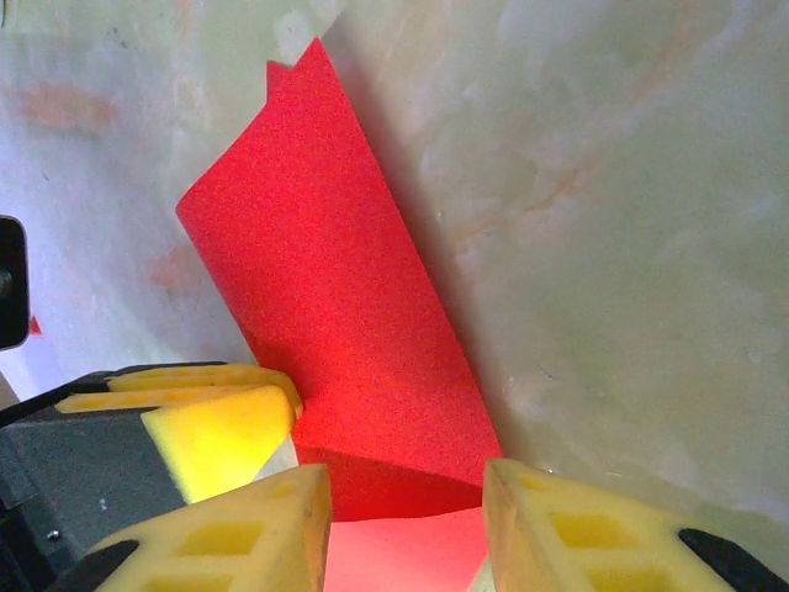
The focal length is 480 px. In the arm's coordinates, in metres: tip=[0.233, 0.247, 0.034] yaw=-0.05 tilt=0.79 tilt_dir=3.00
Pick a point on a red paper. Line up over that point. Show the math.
Red paper: pixel (294, 225)
Spot straight below the gripper: (473, 434)
Gap right in the picture: about -0.057 m
Gap up in the picture: about 0.040 m
Picture right, in the arm's axes = (cos(yaw), sin(yaw)) = (cos(-0.05), sin(-0.05)) = (0.999, -0.050)
Picture up, in the arm's axes = (-sin(yaw), cos(yaw)) = (0.050, 0.999)
Move = gap right * picture right + gap up * picture up = -0.057 * (0.999, -0.050) + 0.040 * (0.050, 0.999) = (-0.055, 0.043) m
Goal = tip + move = (0.233, 0.247) + (-0.055, 0.043) = (0.178, 0.290) m
Length of the move = sqrt((-0.055)^2 + 0.043^2) = 0.070 m
Lined up to begin with (within 0.02 m)? 0.070 >= 0.02, so no
